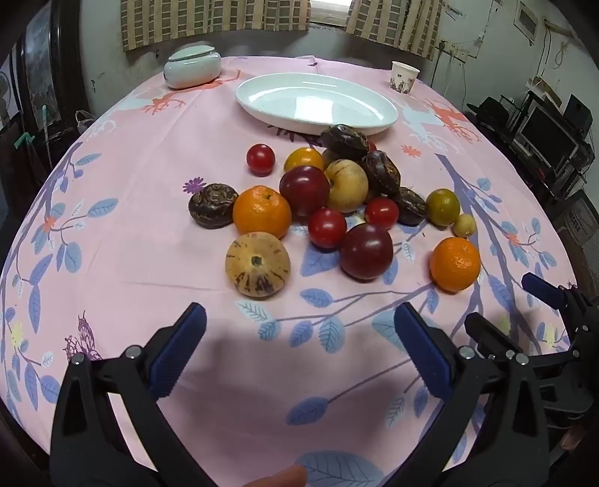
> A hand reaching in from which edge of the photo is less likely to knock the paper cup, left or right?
left
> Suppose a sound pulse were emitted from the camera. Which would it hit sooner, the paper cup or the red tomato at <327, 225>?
the red tomato
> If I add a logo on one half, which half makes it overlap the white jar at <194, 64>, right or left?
left
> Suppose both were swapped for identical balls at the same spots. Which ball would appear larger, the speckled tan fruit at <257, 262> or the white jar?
the speckled tan fruit
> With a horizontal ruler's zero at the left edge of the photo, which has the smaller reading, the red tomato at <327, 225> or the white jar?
the white jar
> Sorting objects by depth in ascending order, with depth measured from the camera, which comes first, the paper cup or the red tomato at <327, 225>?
the red tomato
